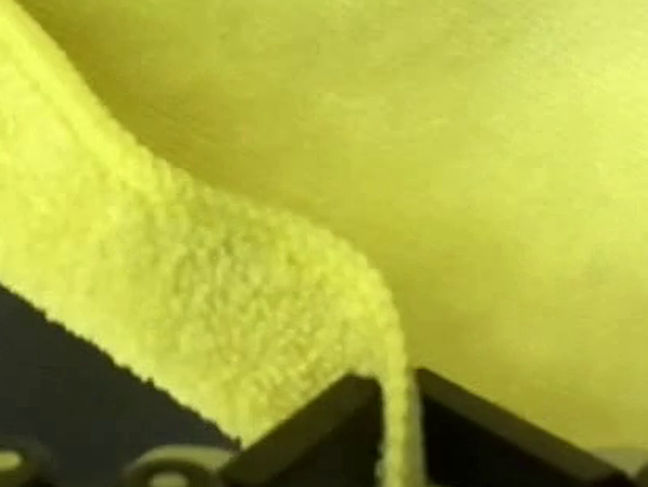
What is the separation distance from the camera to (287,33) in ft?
0.66

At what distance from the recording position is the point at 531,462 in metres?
0.13

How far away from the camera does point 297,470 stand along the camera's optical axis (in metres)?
0.13

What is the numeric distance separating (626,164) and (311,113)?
0.179 feet

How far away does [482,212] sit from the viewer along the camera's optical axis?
20.6 cm

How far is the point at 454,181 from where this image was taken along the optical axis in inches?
8.11

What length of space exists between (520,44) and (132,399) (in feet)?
0.37

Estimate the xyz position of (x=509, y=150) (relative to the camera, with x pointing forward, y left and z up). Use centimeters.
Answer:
(20.6, -3.1, 1.6)

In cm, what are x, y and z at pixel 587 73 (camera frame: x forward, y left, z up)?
(20.5, -4.4, 2.9)

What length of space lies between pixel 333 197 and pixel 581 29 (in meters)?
0.05

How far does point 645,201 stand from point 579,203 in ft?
0.04

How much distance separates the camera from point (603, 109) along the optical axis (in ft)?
0.67

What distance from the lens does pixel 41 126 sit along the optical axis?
0.607 ft

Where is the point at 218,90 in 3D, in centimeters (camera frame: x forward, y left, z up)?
(20.4, 1.9, 2.7)

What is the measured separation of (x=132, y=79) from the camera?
20.2 centimetres

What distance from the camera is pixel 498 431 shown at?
5.67 inches
